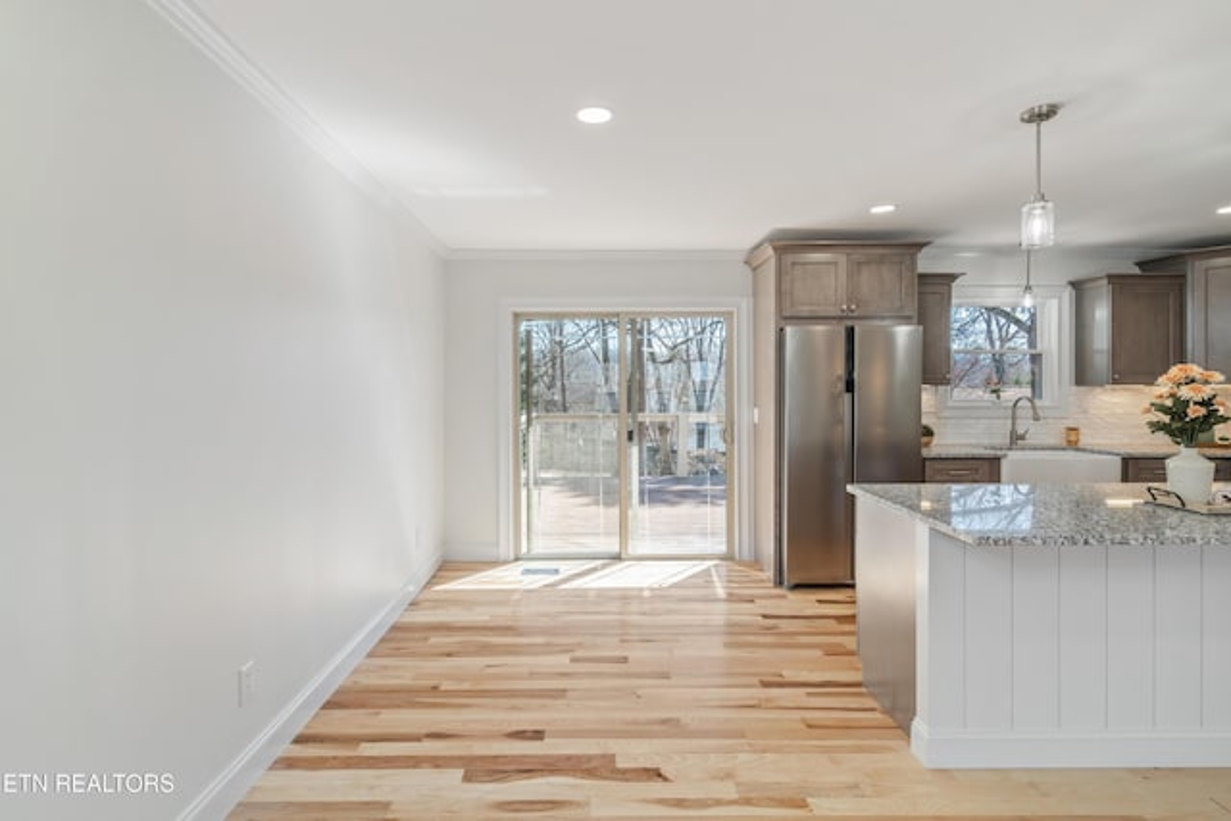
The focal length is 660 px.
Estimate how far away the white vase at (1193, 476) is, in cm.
248.2
